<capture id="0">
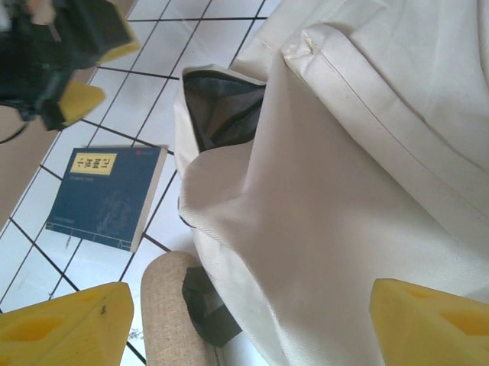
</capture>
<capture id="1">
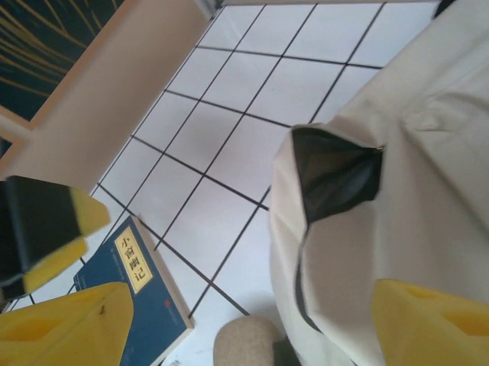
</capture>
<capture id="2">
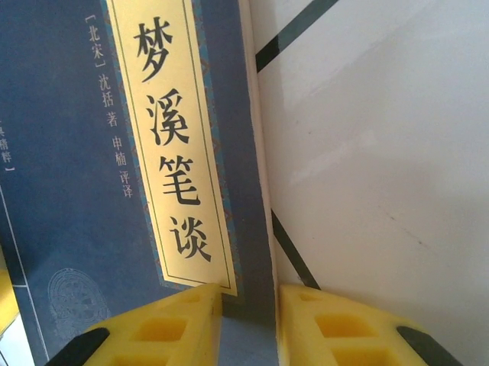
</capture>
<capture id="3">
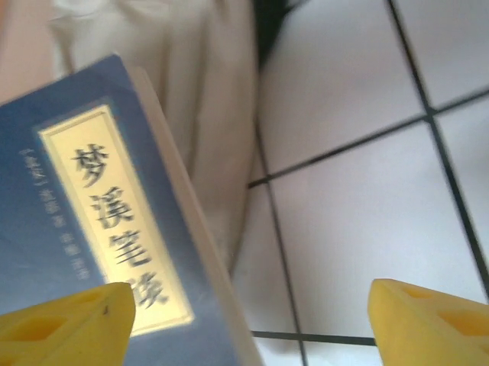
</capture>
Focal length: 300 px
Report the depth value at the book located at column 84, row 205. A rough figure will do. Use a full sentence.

Looking through the camera, the book located at column 84, row 205 is about 0.12 m away.

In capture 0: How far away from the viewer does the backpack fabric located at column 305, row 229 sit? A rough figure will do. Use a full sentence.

The backpack fabric located at column 305, row 229 appears at a camera distance of 0.19 m.

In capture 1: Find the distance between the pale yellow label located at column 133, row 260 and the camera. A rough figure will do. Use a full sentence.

By my estimate, the pale yellow label located at column 133, row 260 is 0.38 m from the camera.

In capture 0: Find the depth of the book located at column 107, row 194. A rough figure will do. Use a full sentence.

The picture puts the book located at column 107, row 194 at a depth of 0.38 m.

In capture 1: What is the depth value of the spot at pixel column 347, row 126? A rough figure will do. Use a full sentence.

The z-distance from the camera to the spot at pixel column 347, row 126 is 0.28 m.

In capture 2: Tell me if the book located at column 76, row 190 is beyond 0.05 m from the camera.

yes

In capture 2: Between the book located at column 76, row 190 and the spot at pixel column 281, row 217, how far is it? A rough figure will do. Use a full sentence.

In the real scene, the spot at pixel column 281, row 217 and the book located at column 76, row 190 are separated by 0.08 m, point to point.

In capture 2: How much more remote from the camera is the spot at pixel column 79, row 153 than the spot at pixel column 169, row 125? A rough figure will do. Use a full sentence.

The front-to-back separation from the spot at pixel column 169, row 125 back to the spot at pixel column 79, row 153 is 0.02 m.

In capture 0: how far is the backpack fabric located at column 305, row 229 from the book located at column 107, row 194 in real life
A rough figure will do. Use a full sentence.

The real-world distance between the book located at column 107, row 194 and the backpack fabric located at column 305, row 229 is approximately 0.29 m.

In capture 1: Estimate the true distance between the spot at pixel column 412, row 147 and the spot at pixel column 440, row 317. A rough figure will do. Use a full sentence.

The spot at pixel column 412, row 147 and the spot at pixel column 440, row 317 are 0.19 m apart.

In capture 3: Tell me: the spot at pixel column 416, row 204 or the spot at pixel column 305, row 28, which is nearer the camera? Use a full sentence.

When the spot at pixel column 416, row 204 and the spot at pixel column 305, row 28 are compared by distance to the camera, the closer is the spot at pixel column 416, row 204.

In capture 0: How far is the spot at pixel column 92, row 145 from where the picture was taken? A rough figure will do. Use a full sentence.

The distance between the camera and the spot at pixel column 92, row 145 comes out to 0.46 m.

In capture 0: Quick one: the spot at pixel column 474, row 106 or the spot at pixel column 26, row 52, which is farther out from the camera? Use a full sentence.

For the spot at pixel column 26, row 52 versus the spot at pixel column 474, row 106, the deeper object is the spot at pixel column 26, row 52.

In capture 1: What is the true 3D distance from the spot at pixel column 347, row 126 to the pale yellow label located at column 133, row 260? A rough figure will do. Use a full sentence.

The Euclidean distance from the spot at pixel column 347, row 126 to the pale yellow label located at column 133, row 260 measures 0.30 m.

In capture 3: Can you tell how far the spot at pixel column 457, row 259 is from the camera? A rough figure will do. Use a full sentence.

Along the camera's viewing axis, the spot at pixel column 457, row 259 is 0.13 m out.

